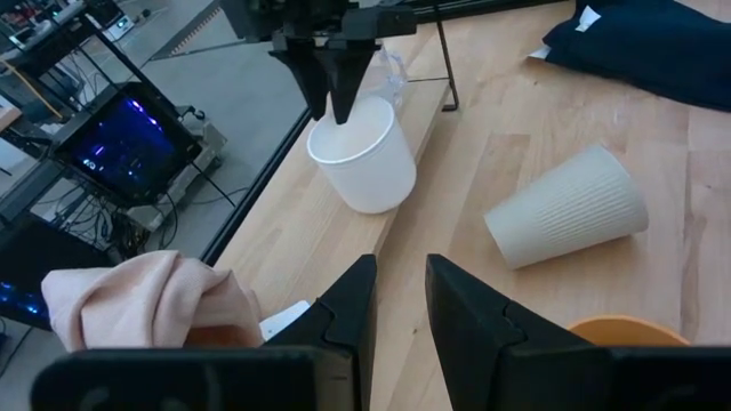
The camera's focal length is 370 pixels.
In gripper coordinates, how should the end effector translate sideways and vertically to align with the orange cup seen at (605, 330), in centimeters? Right: 12.0 centimeters / down: 7.6 centimeters.
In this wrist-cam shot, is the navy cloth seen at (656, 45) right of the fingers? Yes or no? Yes.
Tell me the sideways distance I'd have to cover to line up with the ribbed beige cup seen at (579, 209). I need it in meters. Right: 0.153 meters.
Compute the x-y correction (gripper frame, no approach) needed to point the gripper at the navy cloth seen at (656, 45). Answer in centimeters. Right: 29.1 centimeters / up: 8.6 centimeters.
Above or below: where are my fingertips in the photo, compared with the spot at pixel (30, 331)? Above.
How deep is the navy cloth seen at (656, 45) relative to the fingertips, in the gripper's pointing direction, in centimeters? 32.5 centimeters.
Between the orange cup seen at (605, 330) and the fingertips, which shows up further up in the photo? The fingertips.
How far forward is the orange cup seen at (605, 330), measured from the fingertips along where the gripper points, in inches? 2.8 inches.
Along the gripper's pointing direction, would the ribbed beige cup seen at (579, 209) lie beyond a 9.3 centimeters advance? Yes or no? Yes.
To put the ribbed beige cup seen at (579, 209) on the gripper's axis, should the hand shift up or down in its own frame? Down.
